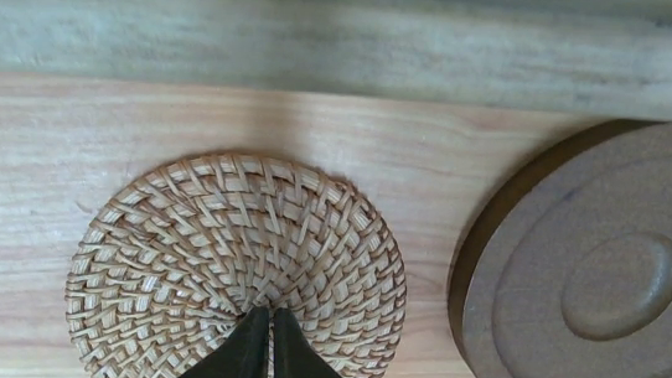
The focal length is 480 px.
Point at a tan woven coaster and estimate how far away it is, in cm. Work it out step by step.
Location: (213, 236)
Edge pixels: (66, 280), (404, 269)
Size in the image = sqrt((404 - 66)^2 + (280 - 269)^2) = 338 px
Actual size: about 10.3 cm
Distance = focal length * actual size / size in the image = 480 * 10.3 / 338 = 14.6 cm
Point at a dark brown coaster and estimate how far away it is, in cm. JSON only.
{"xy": [572, 281], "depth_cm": 15.6}
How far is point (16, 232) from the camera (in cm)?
13.9
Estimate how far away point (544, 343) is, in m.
0.163
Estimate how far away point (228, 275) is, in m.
0.146
